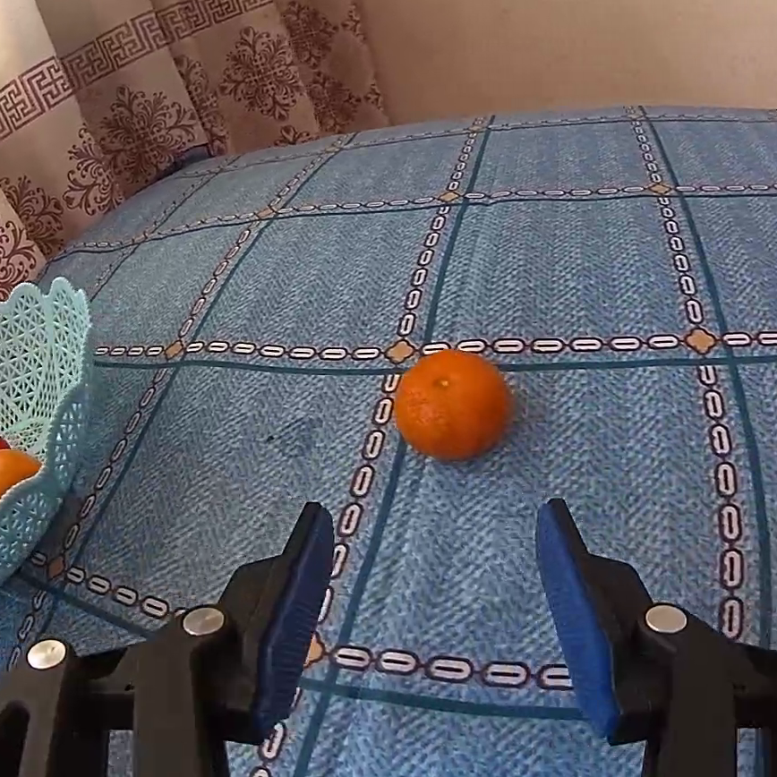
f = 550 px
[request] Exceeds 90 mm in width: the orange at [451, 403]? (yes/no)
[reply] No
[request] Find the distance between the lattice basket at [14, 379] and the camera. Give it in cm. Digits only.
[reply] 26.7
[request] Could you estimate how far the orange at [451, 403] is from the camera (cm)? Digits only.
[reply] 17.7
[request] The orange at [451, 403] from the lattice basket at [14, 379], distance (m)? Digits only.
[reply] 0.277
